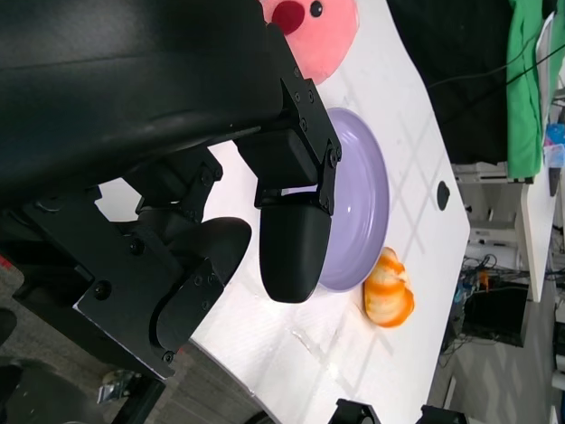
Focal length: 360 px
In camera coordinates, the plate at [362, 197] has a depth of 456 millimeters.
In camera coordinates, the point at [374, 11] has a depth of 486 millimeters.
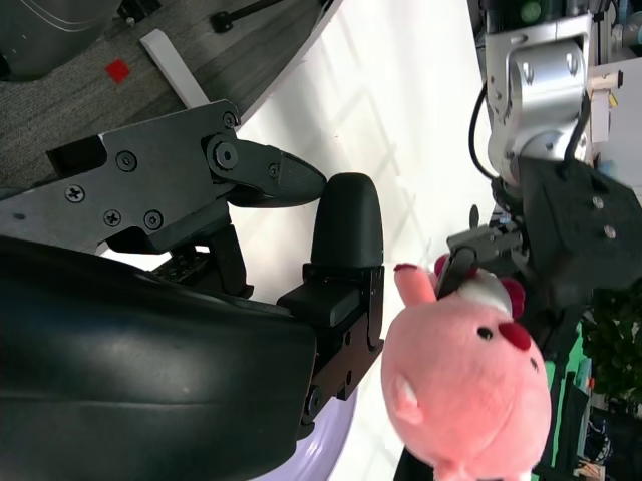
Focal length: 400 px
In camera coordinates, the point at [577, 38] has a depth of 244 millimeters.
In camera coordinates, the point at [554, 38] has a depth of 245 millimeters.
